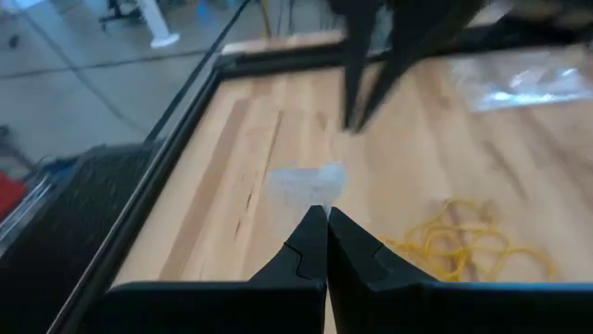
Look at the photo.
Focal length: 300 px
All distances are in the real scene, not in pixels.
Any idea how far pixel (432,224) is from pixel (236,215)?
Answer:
Roughly 21.3 cm.
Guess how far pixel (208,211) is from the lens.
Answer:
Roughly 36.5 cm.
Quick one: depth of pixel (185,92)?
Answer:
Roughly 218.5 cm.
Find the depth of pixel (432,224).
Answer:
Roughly 30.2 cm.
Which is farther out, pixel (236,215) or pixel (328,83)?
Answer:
Pixel (328,83).
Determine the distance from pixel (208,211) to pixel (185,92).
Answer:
Roughly 205.0 cm.
